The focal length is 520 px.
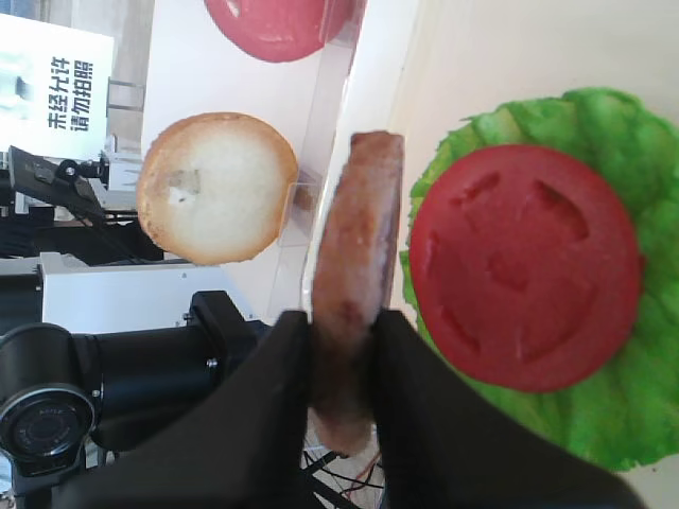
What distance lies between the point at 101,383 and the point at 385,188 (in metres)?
0.361

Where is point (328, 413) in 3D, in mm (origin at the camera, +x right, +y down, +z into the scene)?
(-3, 39, 115)

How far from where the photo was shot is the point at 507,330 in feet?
0.553

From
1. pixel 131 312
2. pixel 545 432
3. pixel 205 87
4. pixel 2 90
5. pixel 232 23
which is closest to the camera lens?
pixel 545 432

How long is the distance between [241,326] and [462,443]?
0.406 m

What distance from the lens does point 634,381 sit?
0.472 feet

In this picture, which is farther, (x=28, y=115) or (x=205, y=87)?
(x=28, y=115)

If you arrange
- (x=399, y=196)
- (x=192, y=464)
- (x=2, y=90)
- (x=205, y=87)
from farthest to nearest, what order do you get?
(x=2, y=90)
(x=205, y=87)
(x=399, y=196)
(x=192, y=464)

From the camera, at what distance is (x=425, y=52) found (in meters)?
0.239

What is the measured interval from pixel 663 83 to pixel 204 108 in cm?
41.8

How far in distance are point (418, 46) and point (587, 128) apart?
0.112 m

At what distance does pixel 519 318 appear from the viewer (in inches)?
6.50

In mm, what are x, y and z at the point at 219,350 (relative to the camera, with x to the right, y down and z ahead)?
(-105, 97, 442)

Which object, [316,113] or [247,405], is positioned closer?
[247,405]

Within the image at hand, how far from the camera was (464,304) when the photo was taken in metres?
0.183

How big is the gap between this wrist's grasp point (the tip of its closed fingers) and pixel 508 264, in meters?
0.073

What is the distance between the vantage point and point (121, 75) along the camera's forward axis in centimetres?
310.4

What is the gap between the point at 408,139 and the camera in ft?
0.821

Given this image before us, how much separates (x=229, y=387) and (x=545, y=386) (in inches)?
4.33

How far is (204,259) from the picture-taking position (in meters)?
0.313

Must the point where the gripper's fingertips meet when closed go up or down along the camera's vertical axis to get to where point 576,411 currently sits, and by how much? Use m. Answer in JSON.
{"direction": "down", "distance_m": 0.027}

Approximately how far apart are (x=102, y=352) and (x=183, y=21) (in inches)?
13.56

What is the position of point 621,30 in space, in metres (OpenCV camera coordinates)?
(0.089, -0.066, 0.167)

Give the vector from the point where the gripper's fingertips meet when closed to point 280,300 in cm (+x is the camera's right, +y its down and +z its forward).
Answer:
(-3.8, 1.4, 19.6)

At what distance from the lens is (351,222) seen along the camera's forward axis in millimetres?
112

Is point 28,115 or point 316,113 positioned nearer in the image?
point 316,113

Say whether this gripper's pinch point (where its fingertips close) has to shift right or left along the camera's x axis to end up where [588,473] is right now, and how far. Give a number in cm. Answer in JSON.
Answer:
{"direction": "right", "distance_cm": 2.8}
